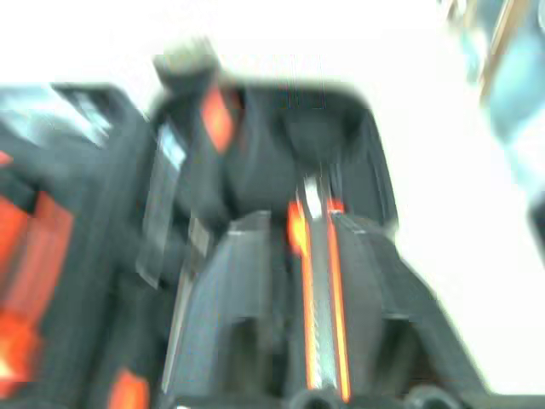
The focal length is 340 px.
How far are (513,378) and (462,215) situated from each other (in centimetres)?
8.2

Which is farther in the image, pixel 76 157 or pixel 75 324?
pixel 76 157

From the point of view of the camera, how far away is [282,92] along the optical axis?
189 millimetres

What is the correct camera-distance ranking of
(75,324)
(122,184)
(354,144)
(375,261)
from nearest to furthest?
(375,261) → (75,324) → (122,184) → (354,144)

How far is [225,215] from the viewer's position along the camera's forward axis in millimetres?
155

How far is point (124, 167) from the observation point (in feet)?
0.515

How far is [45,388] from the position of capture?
117 mm

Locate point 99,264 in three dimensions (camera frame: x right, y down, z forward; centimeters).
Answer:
(-7.2, 2.4, 13.8)

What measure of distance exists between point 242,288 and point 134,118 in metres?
0.139

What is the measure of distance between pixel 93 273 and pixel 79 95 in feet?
0.329

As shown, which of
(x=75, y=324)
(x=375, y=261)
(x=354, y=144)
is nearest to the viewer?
(x=375, y=261)

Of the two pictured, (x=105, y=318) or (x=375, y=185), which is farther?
(x=375, y=185)

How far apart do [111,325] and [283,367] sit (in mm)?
73

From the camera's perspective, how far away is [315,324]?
0.412ft

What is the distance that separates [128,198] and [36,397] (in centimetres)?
8.1

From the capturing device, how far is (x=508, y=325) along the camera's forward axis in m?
0.163

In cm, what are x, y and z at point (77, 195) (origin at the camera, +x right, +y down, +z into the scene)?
(-8.7, -0.5, 14.9)

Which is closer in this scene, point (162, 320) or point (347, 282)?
point (347, 282)

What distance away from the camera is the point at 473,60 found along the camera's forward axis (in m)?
0.237

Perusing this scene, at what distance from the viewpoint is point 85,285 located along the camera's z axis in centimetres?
13.3

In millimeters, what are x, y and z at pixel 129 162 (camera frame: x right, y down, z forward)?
(-68, -21, 159)

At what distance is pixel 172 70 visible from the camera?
0.690 ft

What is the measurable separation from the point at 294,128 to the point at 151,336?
4.96 inches
